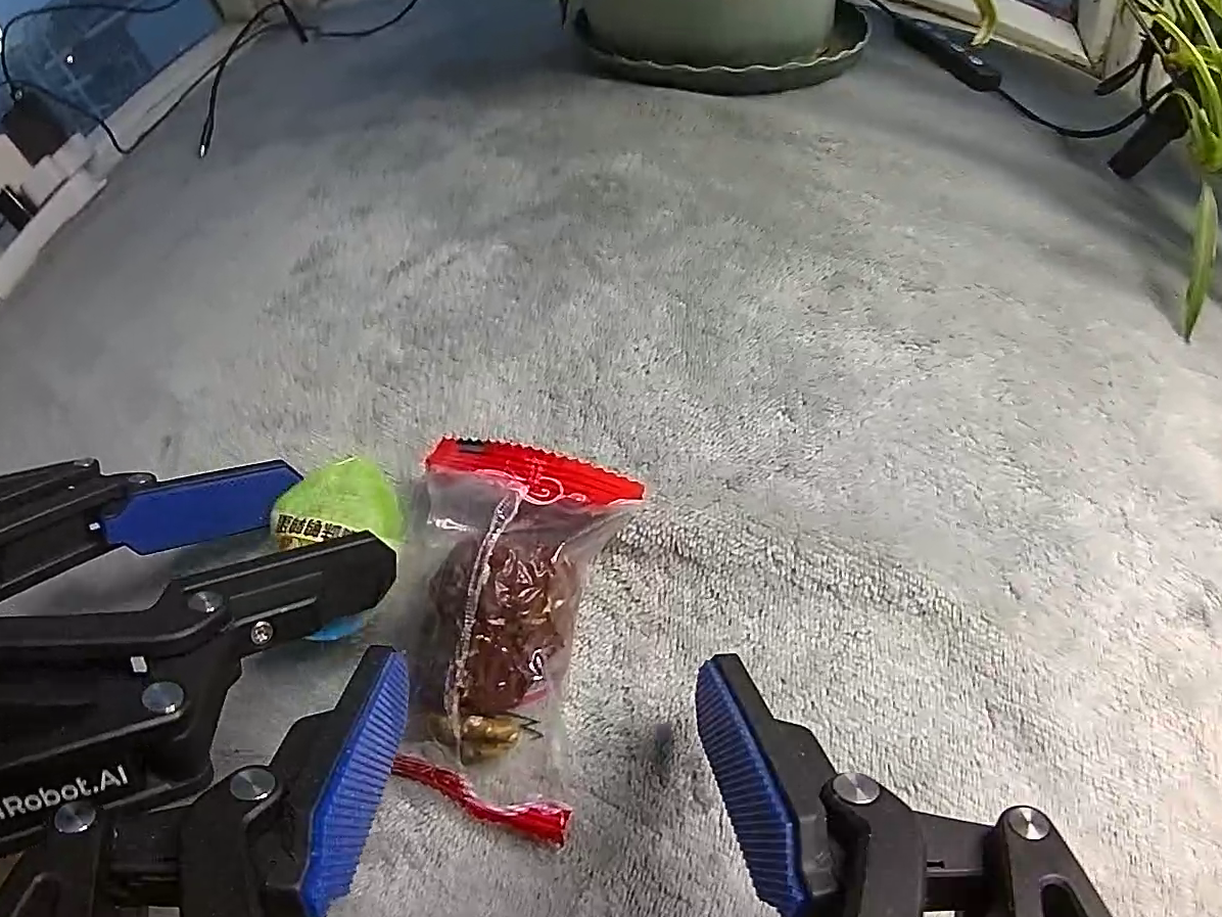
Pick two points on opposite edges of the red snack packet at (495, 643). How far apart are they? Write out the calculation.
Physical size ≈ 8.4 cm
Edge pixels: (459, 802), (541, 449)
Size in pixels = sqrt((541 - 459)^2 + (802 - 449)^2) = 362 px
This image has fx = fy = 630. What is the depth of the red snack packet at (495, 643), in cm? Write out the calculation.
Depth = focal length * physical size / size in pixels = 630 * 8.4 / 362 = 14.6 cm
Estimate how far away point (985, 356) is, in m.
0.148
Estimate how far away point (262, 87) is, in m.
0.372
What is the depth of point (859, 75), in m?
0.217
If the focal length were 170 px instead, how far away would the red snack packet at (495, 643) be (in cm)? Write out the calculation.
Depth = focal length * physical size / size in pixels = 170 * 8.4 / 362 = 3.9 cm
